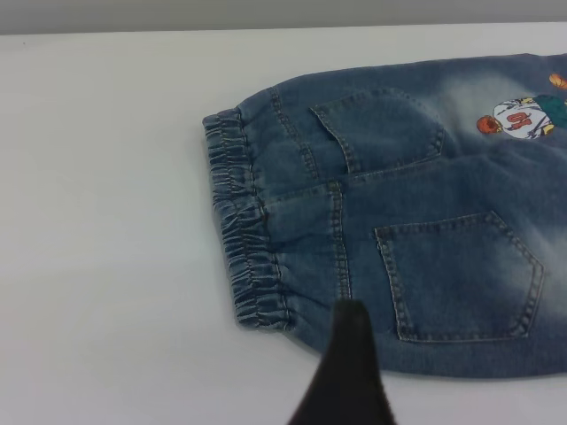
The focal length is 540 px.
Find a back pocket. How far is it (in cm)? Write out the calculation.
Location: (467, 281)
Edges: (391, 290), (543, 269)
Size in pixels = √((543 − 391)² + (290 − 269)²) = 153 px
Physical size ≈ 13.2 cm
Distance = focal length × physical size ÷ size in pixels = 540 × 13.2 ÷ 153 = 46.6 cm
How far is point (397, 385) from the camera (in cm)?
44.1
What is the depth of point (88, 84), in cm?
62.7
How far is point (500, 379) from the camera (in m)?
0.44
